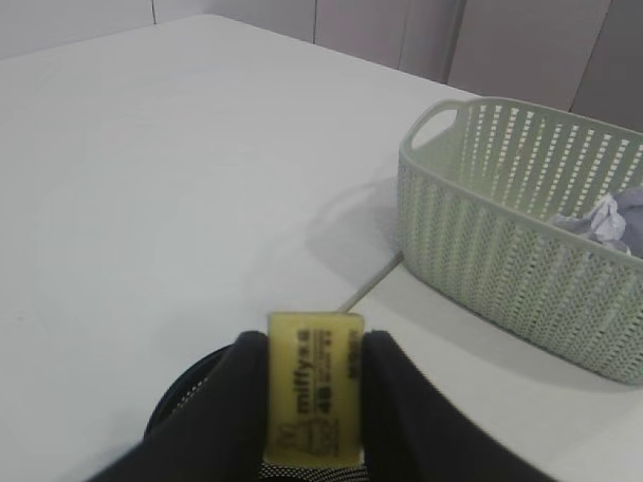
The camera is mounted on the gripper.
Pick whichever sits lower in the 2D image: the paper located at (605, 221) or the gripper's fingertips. the gripper's fingertips
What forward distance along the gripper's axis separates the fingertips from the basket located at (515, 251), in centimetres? 17.1 centimetres
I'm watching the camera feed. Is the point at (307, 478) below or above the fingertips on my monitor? below
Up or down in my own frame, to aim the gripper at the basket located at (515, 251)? down
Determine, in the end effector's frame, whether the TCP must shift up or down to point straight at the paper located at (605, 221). down
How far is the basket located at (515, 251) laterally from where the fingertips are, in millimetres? 115 millimetres right
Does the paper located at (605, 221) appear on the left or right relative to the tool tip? right
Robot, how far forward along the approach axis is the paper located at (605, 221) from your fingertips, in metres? 0.192 metres
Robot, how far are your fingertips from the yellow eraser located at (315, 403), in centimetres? 1.2 centimetres
